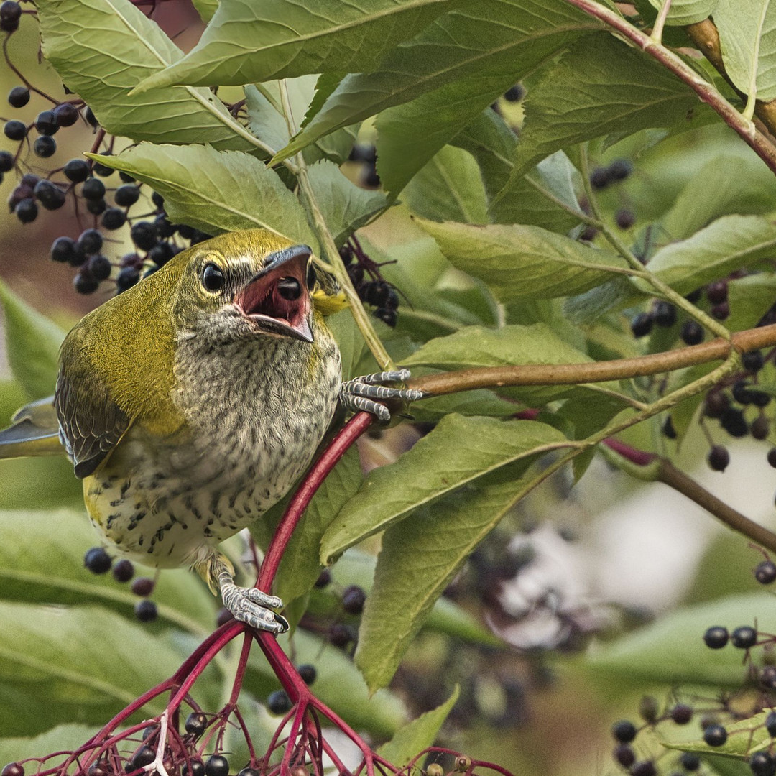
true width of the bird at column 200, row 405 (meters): 0.085
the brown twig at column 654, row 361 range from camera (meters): 0.520
